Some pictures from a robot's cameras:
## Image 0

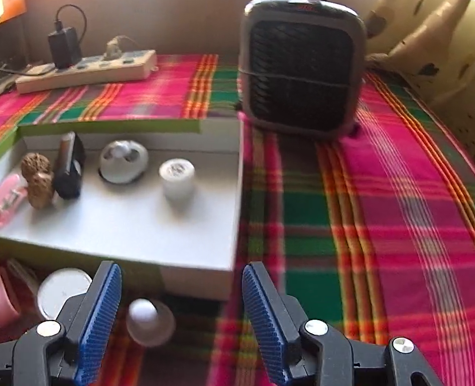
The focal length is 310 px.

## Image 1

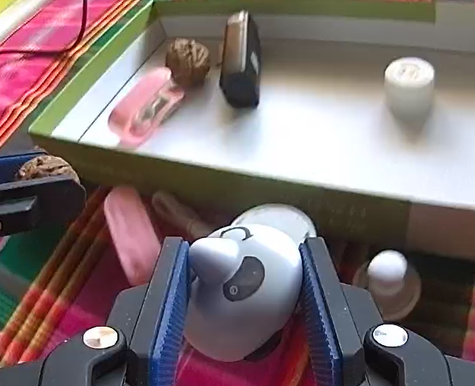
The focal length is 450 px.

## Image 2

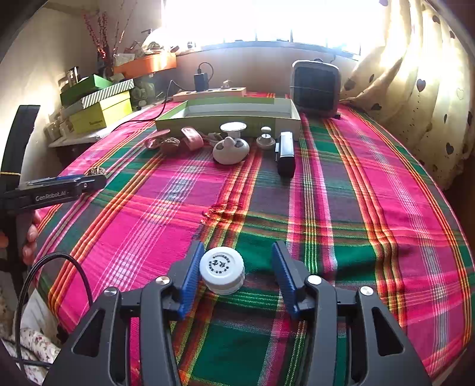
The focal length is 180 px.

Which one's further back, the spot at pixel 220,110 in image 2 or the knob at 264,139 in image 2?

spot at pixel 220,110 in image 2

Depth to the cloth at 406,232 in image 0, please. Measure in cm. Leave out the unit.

21.6

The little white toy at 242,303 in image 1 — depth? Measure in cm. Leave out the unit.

11.1

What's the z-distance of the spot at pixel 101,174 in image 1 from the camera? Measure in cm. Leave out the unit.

22.8

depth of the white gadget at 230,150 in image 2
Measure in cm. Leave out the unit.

21.0

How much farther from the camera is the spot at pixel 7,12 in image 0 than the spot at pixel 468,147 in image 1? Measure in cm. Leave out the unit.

21.6

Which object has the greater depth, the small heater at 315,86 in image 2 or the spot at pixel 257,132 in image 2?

small heater at 315,86 in image 2

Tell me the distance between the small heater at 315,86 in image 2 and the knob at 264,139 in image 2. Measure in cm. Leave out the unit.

23.4

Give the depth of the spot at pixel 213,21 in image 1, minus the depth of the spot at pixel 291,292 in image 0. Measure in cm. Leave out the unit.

12.2

